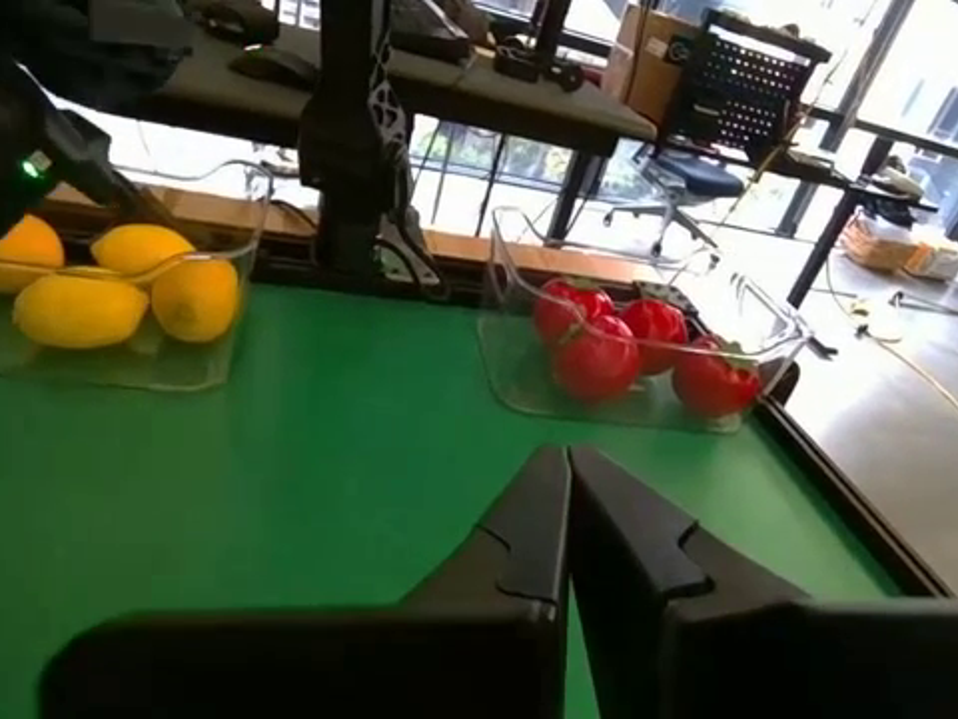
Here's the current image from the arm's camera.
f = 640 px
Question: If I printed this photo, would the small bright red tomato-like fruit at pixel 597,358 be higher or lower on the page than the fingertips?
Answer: The small bright red tomato-like fruit at pixel 597,358 is higher in the photo.

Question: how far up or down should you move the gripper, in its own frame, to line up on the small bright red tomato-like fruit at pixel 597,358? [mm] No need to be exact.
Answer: The gripper's vertical error to the small bright red tomato-like fruit at pixel 597,358, expressed in its own frame, is 119 mm down.

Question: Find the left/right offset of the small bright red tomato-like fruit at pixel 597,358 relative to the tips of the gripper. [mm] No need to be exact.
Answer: Roughly 50 mm to the right for the small bright red tomato-like fruit at pixel 597,358.

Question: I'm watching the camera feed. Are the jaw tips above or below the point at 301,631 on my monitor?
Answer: The jaw tips appear above the point at 301,631 in the photo.

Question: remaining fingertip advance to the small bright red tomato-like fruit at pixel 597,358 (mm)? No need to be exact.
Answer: 369 mm.

